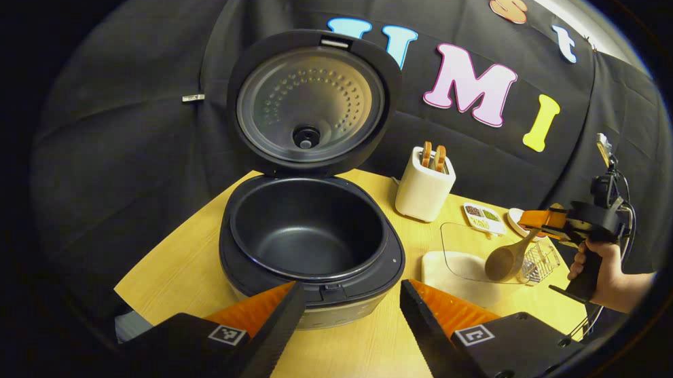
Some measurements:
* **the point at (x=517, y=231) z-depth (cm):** 56
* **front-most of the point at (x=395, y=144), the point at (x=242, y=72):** point at (x=242, y=72)
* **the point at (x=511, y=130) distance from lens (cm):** 64
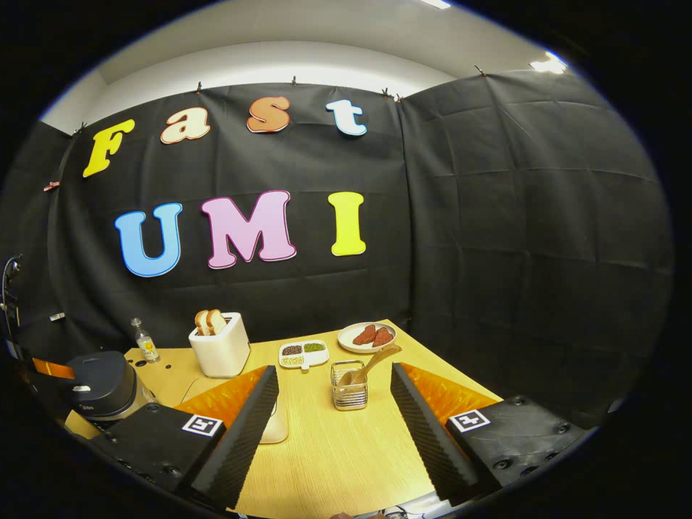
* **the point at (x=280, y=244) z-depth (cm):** 90
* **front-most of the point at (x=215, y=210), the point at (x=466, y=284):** point at (x=215, y=210)
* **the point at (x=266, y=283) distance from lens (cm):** 88
